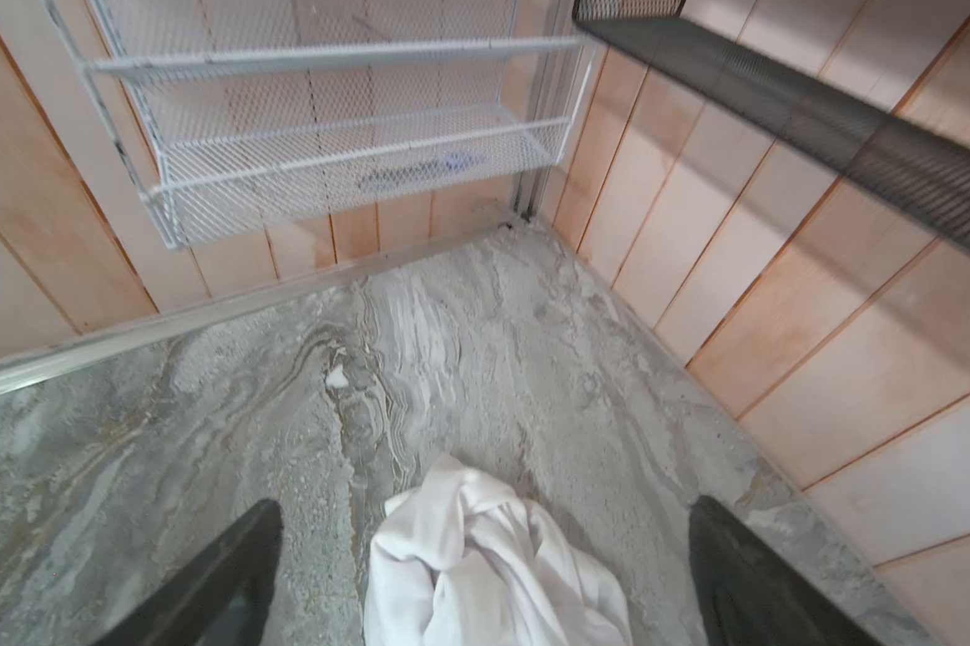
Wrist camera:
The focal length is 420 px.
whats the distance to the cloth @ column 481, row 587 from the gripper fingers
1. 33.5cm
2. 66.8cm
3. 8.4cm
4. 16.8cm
4
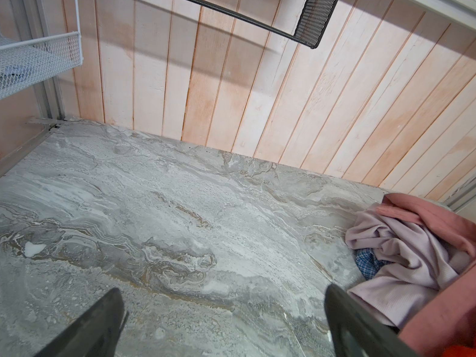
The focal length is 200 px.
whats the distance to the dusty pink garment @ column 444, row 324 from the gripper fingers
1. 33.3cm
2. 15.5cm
1
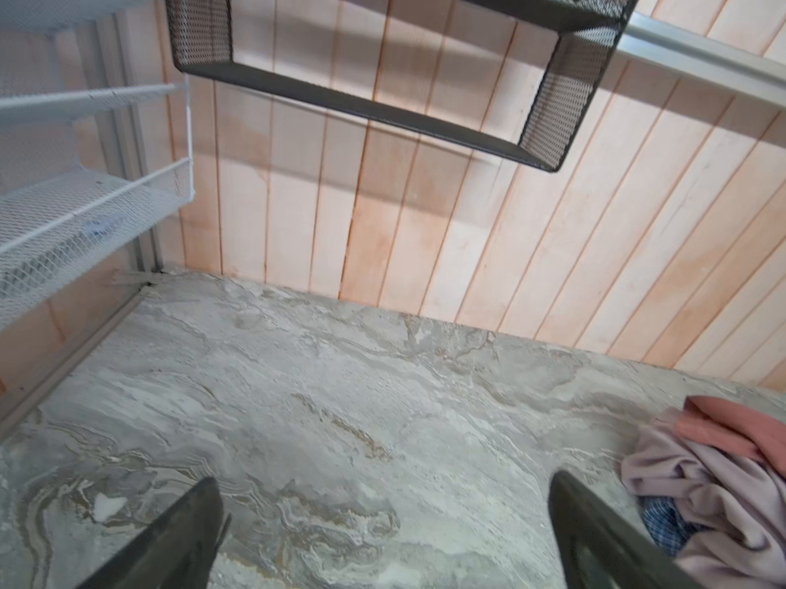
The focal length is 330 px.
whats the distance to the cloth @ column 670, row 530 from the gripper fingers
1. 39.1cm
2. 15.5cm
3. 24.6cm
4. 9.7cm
1
